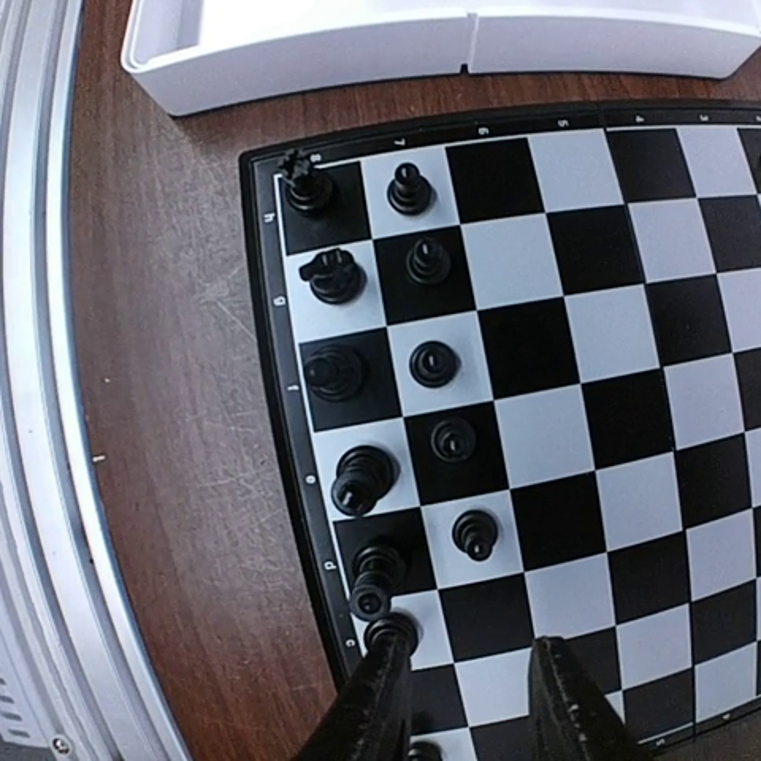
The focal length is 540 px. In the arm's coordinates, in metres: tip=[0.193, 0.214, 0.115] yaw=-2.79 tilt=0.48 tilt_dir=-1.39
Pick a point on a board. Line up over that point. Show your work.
Board: at (581, 365)
Spot straight below the gripper: (447, 549)
Offset right in the image: about 0.048 m
Offset up in the image: about 0.063 m
Image right, in the arm's axes = (cos(yaw), sin(yaw)) = (cos(-2.79), sin(-2.79)) = (-0.939, -0.344)
Image up, in the arm's axes = (-sin(yaw), cos(yaw)) = (0.344, -0.939)
Move = offset right * image right + offset up * image up = 0.048 * (-0.939, -0.344) + 0.063 * (0.344, -0.939) = (-0.023, -0.076) m
Target = tip + move = (0.193, 0.214) + (-0.023, -0.076) = (0.170, 0.138) m
Length of the move = sqrt((-0.023)^2 + (-0.076)^2) = 0.079 m
Lined up before the move (within 0.02 m)? 0.079 >= 0.02, so no
